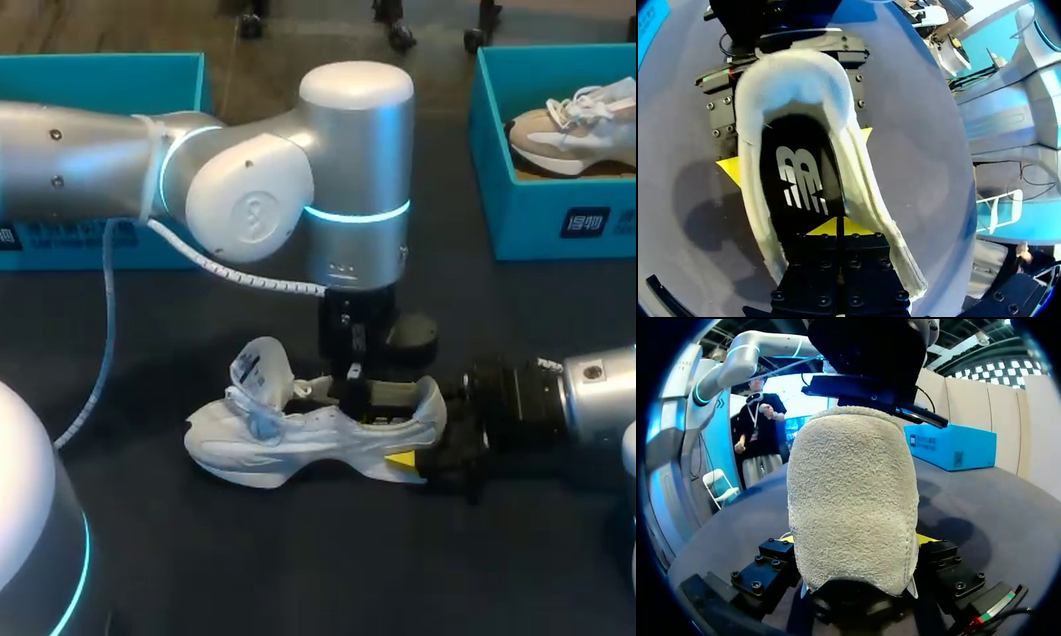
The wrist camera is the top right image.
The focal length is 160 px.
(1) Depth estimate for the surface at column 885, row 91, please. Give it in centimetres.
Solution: Approximately 20.6 cm
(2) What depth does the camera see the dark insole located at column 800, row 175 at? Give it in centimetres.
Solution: Approximately 11.6 cm
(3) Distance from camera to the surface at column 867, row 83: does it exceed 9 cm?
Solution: Yes
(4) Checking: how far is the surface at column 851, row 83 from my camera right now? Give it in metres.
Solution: Approximately 0.109 m
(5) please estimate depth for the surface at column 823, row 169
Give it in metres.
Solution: Approximately 0.122 m
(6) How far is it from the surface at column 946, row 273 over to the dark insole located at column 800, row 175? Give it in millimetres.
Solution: Approximately 381 mm
